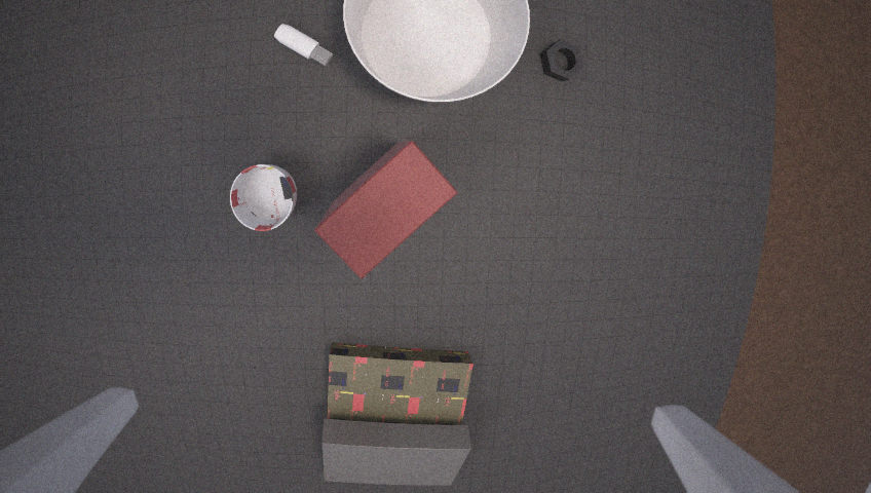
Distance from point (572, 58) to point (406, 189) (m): 0.22
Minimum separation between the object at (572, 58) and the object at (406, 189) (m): 0.14
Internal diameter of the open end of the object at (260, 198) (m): 0.05
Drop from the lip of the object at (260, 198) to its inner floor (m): 0.03
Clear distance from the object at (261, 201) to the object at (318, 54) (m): 0.09
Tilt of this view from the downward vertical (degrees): 15
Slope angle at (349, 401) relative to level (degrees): 0
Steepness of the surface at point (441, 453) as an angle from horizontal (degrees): 23
